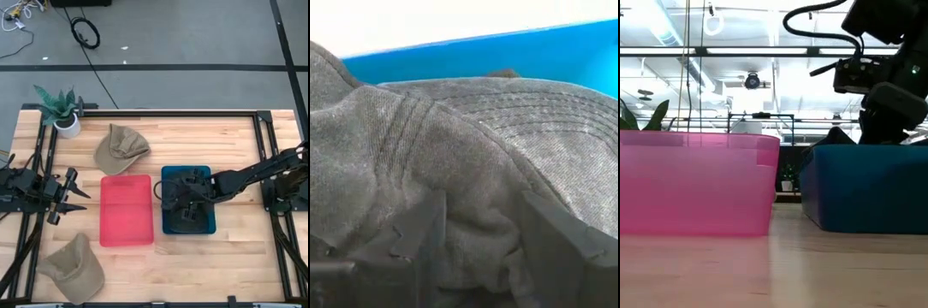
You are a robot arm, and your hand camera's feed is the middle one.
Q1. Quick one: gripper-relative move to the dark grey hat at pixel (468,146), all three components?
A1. 0.7 centimeters to the left; 2.4 centimeters up; 0.4 centimeters back

